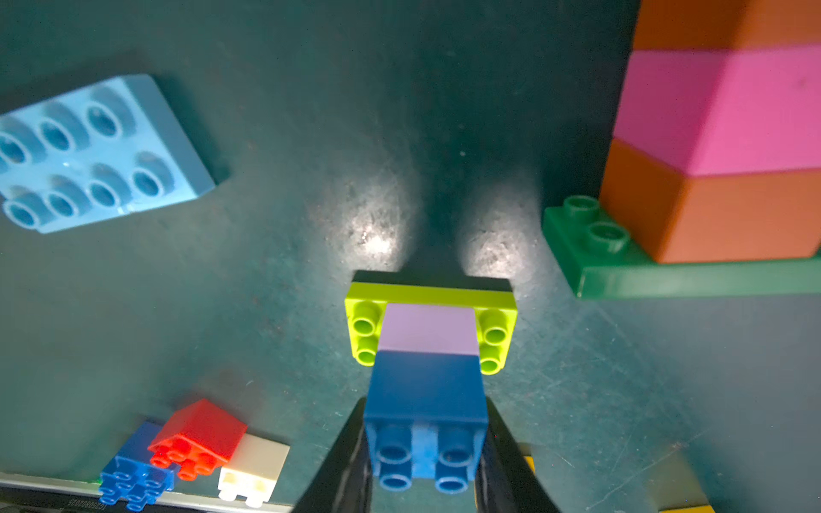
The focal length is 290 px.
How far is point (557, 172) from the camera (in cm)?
8.6
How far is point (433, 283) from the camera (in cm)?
11.1
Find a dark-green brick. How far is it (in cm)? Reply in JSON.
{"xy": [666, 277], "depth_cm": 6.5}
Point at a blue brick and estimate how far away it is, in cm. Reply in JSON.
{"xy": [424, 390], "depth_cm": 7.4}
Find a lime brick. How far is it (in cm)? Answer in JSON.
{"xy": [429, 295], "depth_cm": 10.6}
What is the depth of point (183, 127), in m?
0.087
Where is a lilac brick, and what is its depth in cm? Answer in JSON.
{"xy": [429, 328], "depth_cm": 9.1}
